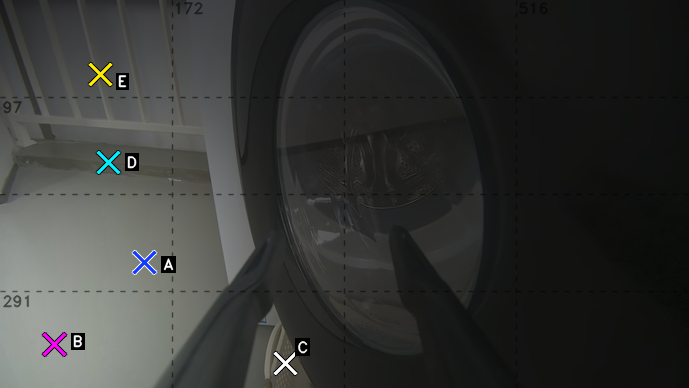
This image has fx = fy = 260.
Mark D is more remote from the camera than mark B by 53.2 cm.
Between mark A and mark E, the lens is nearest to mark A.
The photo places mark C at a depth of 47.6 cm.
